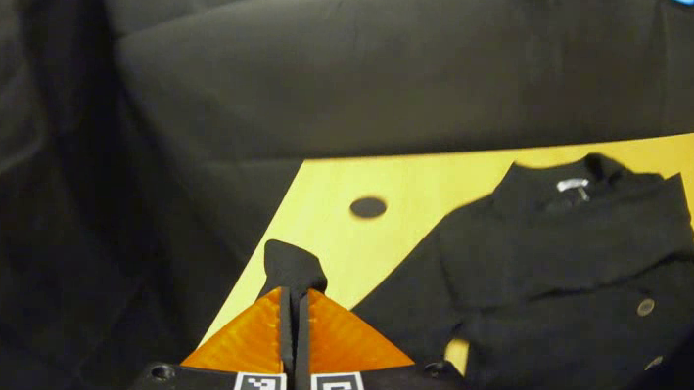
1. What's the camera's distance to the point at (128, 124) (millimeters)? Use a full sentence.
From the viewpoint of this photo, the point at (128, 124) is 538 millimetres away.
2. Would you say the point at (50, 149) sits under 700 millimetres away from the camera? Return a boolean.
true
3. distance the point at (268, 97) and the point at (50, 149)
Answer in millimeters. Use a full sentence.
The actual distance between the point at (268, 97) and the point at (50, 149) is close to 410 millimetres.
4. How far apart are the point at (128, 124) and the point at (373, 146) in real space, point to point (millimeters)? Use a full sentence.
Taking depth into account, the point at (128, 124) and the point at (373, 146) are 529 millimetres apart.
